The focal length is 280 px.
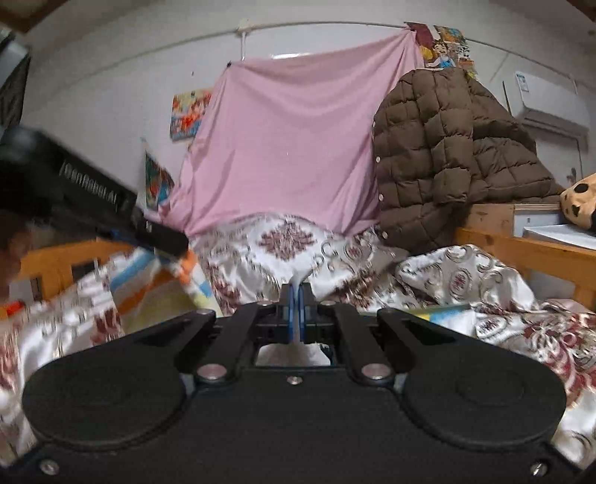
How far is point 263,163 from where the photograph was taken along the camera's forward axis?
1.166 m

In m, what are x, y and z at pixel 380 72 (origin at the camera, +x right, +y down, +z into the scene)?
(0.395, -0.872, 1.177)

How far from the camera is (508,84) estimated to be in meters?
1.211

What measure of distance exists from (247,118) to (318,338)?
126.2cm

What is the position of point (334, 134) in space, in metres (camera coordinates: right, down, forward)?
(0.140, -0.488, 1.166)

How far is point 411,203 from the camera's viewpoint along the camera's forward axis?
81.5 cm

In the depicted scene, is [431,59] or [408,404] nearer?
[408,404]

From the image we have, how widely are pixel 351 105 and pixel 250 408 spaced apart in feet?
4.358

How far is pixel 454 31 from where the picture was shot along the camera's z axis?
1.215 meters

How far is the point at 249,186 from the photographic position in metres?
1.155

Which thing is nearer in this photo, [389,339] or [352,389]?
[352,389]

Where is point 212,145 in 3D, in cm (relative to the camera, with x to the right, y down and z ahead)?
(-40.7, -45.0, 116.4)

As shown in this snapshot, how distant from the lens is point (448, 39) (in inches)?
48.00

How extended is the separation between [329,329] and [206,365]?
0.158ft

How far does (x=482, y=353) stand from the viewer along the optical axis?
0.061 meters

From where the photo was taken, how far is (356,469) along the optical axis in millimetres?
36

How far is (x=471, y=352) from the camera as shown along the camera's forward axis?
0.063 meters

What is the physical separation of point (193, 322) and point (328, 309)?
5.0 cm

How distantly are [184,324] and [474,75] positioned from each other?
188.8 cm

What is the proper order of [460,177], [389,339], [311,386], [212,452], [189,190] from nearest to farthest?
[212,452] → [311,386] → [389,339] → [460,177] → [189,190]

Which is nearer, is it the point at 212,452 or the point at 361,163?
the point at 212,452

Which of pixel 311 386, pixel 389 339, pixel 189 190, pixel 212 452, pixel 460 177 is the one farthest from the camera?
pixel 189 190

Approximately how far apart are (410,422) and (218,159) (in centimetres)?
125.2
